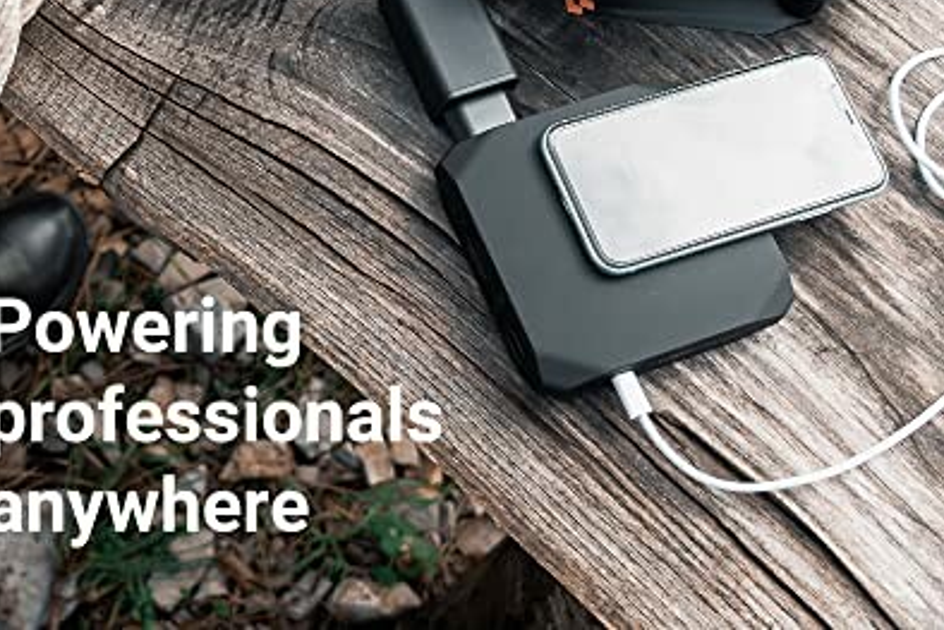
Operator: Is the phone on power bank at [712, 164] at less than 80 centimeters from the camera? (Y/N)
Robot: N
